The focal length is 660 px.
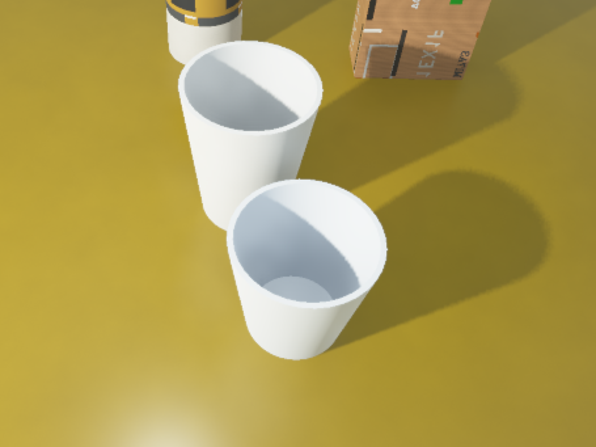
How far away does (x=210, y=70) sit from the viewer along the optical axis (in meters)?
0.39

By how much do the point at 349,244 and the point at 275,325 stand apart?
65mm

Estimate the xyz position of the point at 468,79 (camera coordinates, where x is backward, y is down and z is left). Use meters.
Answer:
(-0.550, -0.118, -0.139)

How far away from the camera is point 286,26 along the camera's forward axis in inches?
22.58

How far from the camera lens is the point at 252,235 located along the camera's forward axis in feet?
1.20

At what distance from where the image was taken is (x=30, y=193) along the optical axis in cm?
43.3

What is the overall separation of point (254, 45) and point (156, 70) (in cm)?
15.8

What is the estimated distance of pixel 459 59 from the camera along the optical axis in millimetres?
530

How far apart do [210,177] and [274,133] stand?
0.06 m

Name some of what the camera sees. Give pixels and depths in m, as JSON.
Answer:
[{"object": "cup", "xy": [303, 264], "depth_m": 0.401}]

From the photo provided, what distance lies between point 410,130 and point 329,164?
0.07 meters

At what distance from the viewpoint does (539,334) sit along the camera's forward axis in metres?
0.41

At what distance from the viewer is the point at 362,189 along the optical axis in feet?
1.52

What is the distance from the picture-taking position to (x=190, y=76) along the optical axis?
1.237 ft

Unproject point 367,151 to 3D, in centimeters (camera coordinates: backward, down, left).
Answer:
(-48.7, -5.3, -5.1)
